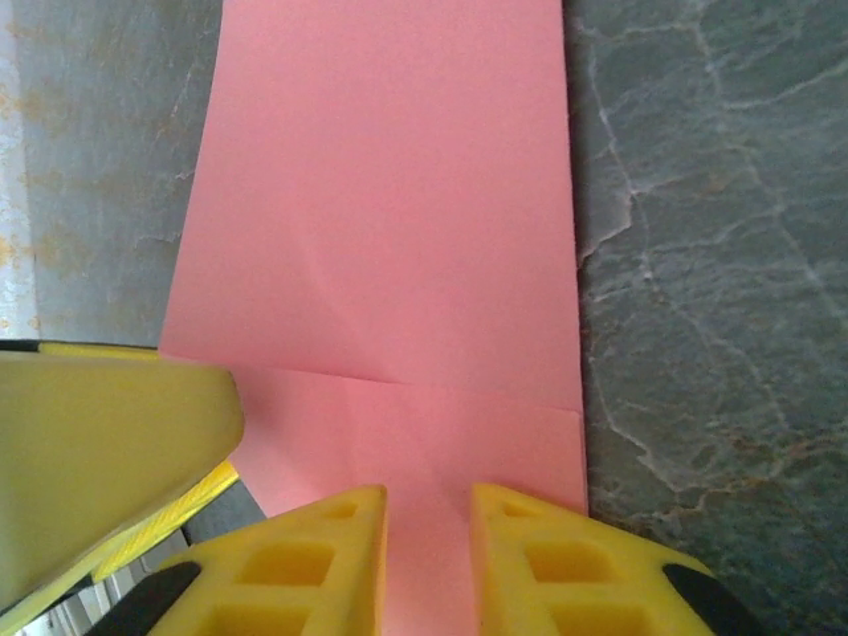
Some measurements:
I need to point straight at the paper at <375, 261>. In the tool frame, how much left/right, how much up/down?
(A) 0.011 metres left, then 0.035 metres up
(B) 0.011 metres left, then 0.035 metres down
(A) 0.011 metres left, then 0.035 metres up
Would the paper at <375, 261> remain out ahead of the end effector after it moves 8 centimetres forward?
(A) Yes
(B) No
(B) No
